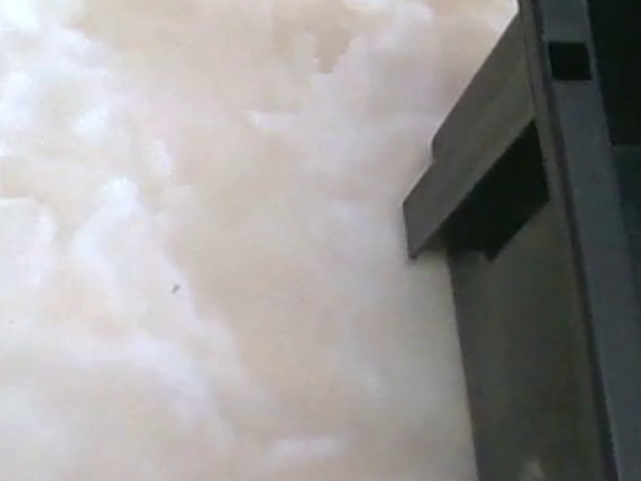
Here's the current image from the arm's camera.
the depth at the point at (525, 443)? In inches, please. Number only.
6.6
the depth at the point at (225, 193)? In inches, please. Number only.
8.2
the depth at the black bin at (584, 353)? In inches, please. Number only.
4.9
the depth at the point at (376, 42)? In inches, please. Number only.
9.1
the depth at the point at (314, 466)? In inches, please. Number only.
7.5
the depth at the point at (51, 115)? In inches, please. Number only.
8.2
